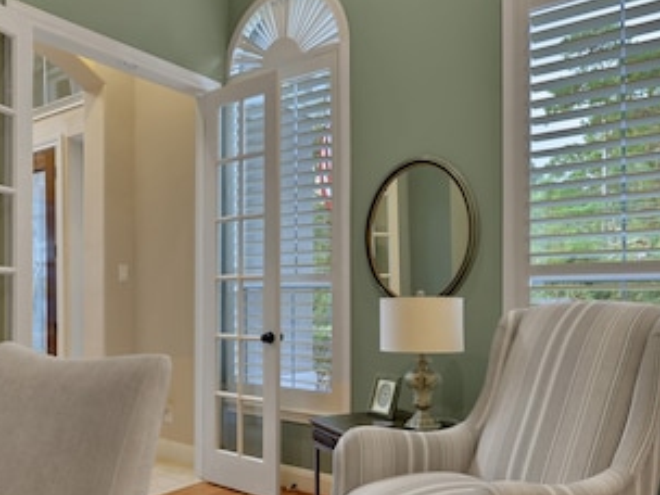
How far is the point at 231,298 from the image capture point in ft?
11.5

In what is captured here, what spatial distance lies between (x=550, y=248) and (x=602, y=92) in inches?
24.5

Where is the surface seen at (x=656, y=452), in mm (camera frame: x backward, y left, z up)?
(-1721, -879, -559)

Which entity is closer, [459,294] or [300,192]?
[459,294]

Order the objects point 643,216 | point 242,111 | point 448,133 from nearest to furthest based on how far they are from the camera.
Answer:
point 643,216, point 448,133, point 242,111

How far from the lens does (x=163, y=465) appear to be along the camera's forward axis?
390 centimetres

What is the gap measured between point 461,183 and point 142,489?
2413 millimetres

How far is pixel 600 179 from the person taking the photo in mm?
2542

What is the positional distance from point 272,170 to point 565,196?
1.44 meters

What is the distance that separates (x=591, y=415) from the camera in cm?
189

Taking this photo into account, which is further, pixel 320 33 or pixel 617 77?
pixel 320 33

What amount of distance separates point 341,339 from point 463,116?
120 centimetres

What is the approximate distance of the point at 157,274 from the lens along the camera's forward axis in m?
4.14

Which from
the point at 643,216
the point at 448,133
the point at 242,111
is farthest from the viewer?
the point at 242,111

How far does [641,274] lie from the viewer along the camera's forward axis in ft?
7.98

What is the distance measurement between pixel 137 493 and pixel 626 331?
168cm

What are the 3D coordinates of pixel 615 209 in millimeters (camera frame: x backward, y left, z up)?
(-2496, -1076, 133)

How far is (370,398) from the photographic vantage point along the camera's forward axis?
3077 millimetres

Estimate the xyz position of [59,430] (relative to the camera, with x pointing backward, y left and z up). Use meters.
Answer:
(-0.74, 0.33, -0.22)

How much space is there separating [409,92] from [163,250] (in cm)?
192

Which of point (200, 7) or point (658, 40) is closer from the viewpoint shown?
point (658, 40)

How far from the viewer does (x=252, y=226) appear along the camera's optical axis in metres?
3.44

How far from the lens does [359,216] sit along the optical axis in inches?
126
